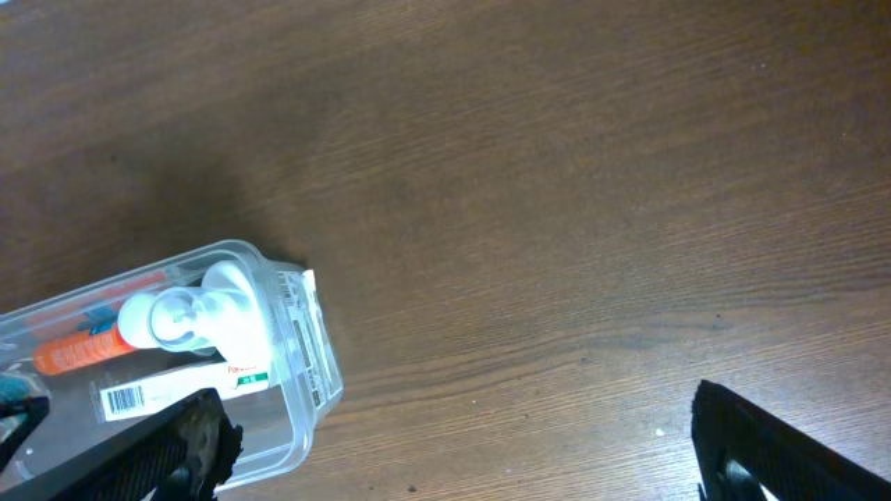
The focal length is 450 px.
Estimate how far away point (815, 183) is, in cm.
31.3
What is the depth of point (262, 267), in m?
0.26
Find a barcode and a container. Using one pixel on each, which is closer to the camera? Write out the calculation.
Barcode: at (125, 398), depth ~ 30.4 cm
Container: at (252, 409), depth ~ 35.1 cm
Depths: 30.4 < 35.1
Answer: barcode
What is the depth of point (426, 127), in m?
0.35
